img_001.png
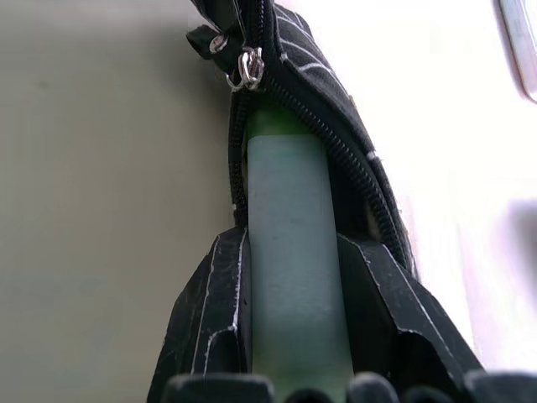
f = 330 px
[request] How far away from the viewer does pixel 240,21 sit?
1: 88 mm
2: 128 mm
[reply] 1
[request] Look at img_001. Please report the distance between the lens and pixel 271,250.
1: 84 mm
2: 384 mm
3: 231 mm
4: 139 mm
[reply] 1
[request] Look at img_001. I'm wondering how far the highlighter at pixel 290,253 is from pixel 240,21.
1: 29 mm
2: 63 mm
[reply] 2
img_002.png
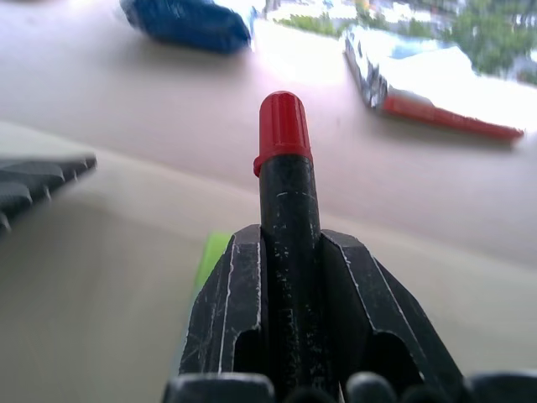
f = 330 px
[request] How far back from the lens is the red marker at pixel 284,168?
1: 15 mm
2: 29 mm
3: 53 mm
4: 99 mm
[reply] 4
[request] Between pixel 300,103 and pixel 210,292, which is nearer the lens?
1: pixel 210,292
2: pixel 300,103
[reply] 1
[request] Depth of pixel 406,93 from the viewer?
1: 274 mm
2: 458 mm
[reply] 1
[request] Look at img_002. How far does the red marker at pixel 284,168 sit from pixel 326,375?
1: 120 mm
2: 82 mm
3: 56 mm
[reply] 3
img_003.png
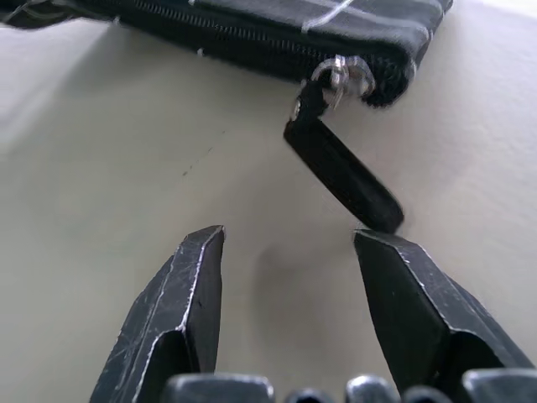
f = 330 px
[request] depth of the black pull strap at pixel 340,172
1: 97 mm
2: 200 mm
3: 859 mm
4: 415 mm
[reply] 1
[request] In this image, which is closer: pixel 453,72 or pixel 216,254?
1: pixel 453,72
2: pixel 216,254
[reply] 2
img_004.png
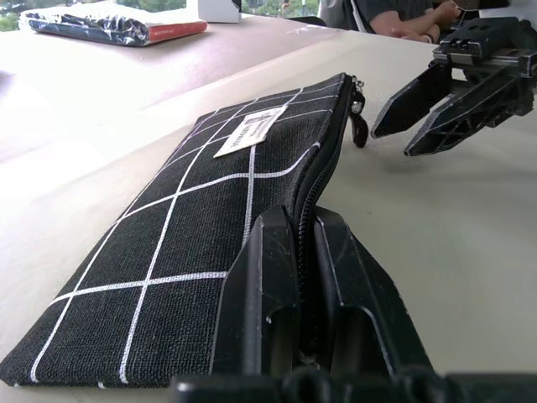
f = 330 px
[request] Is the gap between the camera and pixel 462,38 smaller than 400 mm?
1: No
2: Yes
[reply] 2
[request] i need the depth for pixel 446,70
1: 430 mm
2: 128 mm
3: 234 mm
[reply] 3
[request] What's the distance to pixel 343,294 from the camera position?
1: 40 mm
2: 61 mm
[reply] 2
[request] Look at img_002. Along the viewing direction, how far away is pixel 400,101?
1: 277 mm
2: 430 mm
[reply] 1
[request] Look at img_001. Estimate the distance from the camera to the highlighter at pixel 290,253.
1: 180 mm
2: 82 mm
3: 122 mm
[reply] 2
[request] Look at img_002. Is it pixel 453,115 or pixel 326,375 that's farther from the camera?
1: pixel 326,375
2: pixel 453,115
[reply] 2
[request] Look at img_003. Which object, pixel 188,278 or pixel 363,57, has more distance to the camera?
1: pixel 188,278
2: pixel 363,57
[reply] 2
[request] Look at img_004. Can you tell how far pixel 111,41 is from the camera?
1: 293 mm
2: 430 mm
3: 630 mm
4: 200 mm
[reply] 2
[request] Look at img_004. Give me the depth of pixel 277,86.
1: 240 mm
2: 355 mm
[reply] 2
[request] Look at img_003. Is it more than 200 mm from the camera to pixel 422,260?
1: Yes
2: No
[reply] 2
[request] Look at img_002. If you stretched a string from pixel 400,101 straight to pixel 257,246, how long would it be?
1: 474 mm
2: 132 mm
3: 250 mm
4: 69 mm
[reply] 3
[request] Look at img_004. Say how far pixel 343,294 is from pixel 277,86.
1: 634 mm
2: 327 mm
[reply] 2
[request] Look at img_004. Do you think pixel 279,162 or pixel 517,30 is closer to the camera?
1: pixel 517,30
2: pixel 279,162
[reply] 2
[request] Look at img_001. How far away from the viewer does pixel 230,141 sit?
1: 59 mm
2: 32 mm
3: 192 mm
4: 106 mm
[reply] 4
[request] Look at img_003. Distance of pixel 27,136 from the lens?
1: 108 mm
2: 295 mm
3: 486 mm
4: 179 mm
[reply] 4
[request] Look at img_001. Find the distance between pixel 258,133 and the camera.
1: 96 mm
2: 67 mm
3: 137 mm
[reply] 1
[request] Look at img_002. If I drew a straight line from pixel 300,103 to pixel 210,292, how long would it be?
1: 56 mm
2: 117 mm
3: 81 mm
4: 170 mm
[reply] 3
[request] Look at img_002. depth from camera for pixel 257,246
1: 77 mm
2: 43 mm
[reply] 1
